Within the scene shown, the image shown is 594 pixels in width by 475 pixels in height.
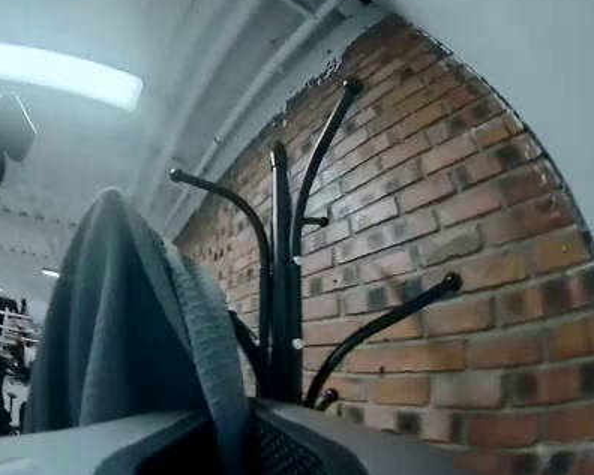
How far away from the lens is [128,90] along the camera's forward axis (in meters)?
0.813

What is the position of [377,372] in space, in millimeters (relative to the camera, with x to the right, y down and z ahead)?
(170, 253, 400)

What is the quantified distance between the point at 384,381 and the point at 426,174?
42.0cm

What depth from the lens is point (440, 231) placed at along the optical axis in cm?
42.2

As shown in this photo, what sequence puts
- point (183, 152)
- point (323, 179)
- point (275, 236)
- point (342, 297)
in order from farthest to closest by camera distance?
point (183, 152) → point (323, 179) → point (342, 297) → point (275, 236)

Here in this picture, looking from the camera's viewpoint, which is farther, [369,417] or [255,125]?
[255,125]

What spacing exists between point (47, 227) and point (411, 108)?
3.909m

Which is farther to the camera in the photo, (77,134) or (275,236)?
(77,134)

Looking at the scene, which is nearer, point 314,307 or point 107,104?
point 314,307

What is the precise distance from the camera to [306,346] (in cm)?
53.4

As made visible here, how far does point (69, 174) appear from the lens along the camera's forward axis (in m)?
1.529

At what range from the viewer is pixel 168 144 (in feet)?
4.308

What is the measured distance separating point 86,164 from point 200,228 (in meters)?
1.371

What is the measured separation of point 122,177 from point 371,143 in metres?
2.164

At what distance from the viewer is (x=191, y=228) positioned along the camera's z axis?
1.588 metres

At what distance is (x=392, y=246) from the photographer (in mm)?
481

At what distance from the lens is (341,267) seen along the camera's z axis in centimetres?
55.2

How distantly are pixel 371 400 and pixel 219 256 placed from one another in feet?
2.951

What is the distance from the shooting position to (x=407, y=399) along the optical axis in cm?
34.1

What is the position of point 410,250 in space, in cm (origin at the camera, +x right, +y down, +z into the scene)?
(22.4, 2.0, 45.1)

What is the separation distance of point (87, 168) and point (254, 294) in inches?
82.49

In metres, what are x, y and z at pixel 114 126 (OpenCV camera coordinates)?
(-1.281, -0.917, 1.330)

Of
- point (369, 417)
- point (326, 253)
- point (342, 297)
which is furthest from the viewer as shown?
point (326, 253)
